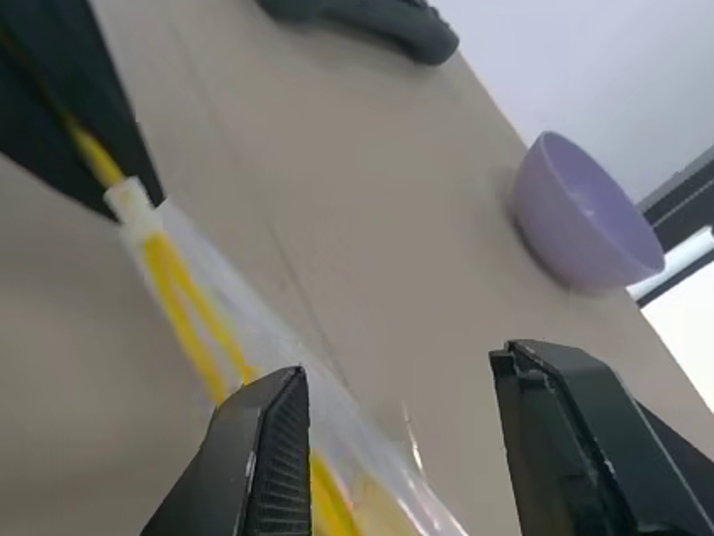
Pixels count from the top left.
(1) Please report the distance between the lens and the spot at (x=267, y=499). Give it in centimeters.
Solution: 7.1 centimeters
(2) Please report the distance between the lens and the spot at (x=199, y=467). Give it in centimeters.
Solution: 7.2 centimeters
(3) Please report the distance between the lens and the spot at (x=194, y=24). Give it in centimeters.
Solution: 34.7 centimeters
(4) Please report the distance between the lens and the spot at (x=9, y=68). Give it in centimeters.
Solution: 13.6 centimeters
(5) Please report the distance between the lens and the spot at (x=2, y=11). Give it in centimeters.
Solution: 13.1 centimeters
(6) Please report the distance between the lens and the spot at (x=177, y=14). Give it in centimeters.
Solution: 34.1 centimeters
